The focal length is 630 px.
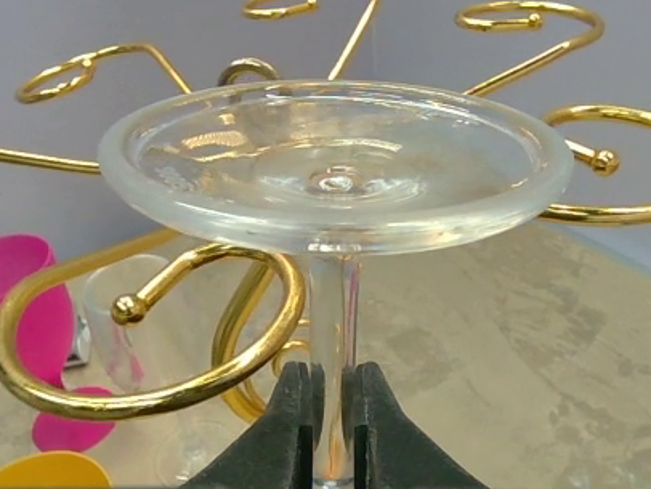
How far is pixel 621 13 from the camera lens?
0.584 meters

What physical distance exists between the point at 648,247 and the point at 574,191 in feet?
0.338

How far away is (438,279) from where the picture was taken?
64.6cm

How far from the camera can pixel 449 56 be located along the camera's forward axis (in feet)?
2.582

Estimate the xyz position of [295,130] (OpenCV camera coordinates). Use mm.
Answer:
(-5, -19, 109)

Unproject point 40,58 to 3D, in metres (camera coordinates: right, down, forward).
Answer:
(-0.289, -0.188, 0.664)

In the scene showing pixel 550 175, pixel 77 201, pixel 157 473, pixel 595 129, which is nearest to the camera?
pixel 550 175

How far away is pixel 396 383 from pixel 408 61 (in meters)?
0.484

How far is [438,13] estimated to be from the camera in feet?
2.548

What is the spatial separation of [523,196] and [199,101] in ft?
0.198

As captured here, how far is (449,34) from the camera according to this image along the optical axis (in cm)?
77.3

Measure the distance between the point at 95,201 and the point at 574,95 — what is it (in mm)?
546

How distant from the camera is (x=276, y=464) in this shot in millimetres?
84

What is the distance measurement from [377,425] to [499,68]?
69.5 centimetres

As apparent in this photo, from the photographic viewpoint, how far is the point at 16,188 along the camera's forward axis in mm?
700

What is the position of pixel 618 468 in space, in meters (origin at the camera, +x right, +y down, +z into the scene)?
(0.215, 0.165, 0.442)

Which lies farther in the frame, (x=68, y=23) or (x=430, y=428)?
(x=68, y=23)

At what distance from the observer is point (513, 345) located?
21.93 inches

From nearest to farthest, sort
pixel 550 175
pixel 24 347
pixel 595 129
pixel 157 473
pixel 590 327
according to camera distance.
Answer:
pixel 550 175 < pixel 24 347 < pixel 157 473 < pixel 590 327 < pixel 595 129

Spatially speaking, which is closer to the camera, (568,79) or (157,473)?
(157,473)

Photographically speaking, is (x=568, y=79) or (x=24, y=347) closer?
(x=24, y=347)

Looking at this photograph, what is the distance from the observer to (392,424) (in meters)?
0.101

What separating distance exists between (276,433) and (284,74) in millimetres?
782
